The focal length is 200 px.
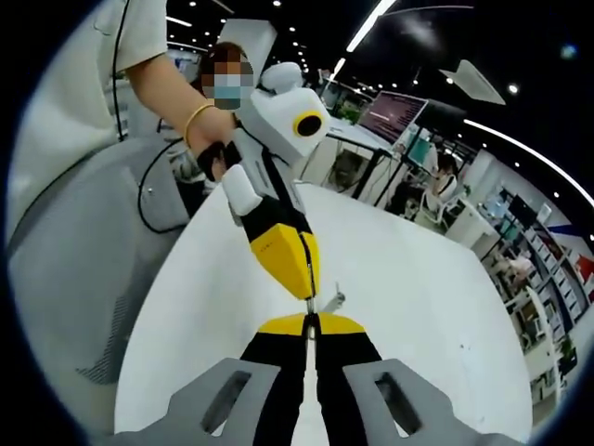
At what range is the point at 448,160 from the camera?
5.420 ft

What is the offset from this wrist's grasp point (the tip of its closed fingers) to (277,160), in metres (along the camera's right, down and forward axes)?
(-0.032, -0.124, 0.051)

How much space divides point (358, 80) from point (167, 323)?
5713 millimetres

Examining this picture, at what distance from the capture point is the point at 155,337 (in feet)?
0.47

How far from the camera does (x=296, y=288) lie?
0.380 ft

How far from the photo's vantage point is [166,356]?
0.14 meters

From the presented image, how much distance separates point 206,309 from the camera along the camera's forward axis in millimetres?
203

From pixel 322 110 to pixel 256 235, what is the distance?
0.12 meters

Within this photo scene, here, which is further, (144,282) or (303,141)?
(144,282)

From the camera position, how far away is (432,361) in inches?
9.24

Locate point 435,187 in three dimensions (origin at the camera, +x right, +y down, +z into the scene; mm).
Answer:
(1455, -448, 1849)

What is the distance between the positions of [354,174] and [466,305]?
6.922 ft

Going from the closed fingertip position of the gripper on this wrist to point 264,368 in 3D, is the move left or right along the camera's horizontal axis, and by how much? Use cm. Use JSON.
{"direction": "left", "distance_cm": 1.8}

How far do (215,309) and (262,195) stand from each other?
0.17m

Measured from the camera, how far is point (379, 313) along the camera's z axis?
0.29m

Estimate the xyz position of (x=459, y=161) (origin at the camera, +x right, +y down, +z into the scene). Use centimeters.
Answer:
(434.4, -186.5, 410.9)

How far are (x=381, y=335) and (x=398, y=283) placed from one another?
0.14 meters

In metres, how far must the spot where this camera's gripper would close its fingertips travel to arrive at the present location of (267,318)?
0.13

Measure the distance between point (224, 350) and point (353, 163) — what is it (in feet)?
7.74

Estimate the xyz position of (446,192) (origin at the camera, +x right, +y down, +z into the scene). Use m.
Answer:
(1.575, -0.384, 1.787)

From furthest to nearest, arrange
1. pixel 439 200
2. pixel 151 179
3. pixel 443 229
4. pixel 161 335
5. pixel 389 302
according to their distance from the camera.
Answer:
1. pixel 443 229
2. pixel 439 200
3. pixel 389 302
4. pixel 151 179
5. pixel 161 335

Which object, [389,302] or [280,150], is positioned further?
[389,302]

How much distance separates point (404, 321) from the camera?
0.29m

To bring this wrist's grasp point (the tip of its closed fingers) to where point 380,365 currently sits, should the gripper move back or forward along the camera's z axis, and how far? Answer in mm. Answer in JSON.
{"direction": "back", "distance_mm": 73}

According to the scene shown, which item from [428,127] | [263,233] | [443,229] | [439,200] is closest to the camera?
[263,233]

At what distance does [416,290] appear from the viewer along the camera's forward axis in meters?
0.37

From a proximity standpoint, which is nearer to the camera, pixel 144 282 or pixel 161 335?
pixel 161 335
